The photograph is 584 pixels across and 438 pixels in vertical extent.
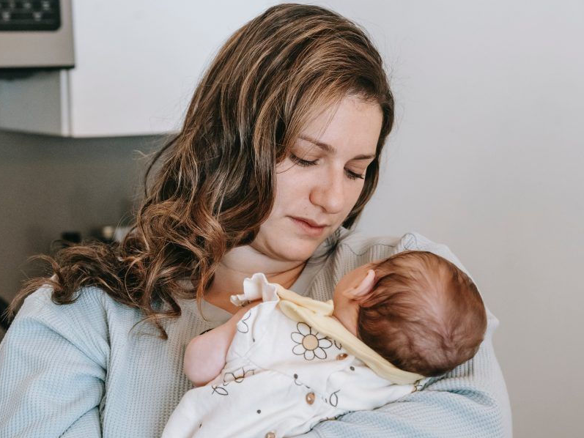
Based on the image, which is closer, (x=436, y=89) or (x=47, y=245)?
(x=436, y=89)

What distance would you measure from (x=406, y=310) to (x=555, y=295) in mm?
776

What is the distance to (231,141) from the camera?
4.14 ft

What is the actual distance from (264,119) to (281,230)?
0.19 meters

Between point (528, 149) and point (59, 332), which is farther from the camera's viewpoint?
point (528, 149)

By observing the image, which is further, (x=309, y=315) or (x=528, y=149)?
(x=528, y=149)

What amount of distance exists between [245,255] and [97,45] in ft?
2.55

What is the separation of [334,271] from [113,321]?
0.37 m

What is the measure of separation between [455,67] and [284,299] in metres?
0.96

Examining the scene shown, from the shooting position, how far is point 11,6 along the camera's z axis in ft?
5.42

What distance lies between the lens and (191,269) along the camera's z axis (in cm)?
131

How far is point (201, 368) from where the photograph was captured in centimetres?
107

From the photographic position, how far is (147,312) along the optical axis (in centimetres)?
124

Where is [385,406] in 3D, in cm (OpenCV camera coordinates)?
(13, 27, 108)

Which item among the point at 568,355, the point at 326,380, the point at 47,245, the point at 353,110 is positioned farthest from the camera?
the point at 47,245

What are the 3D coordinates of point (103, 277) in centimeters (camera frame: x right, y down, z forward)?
(-31, 10, 126)

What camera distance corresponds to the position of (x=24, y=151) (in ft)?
7.34

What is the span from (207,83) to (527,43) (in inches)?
29.5

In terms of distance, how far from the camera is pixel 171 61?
6.28 ft

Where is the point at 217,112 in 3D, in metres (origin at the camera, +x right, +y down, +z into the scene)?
(-0.13, -0.18, 1.28)

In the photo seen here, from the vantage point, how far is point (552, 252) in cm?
165

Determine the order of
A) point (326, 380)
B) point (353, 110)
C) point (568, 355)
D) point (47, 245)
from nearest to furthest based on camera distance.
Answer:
point (326, 380), point (353, 110), point (568, 355), point (47, 245)

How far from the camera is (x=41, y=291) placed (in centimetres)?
127
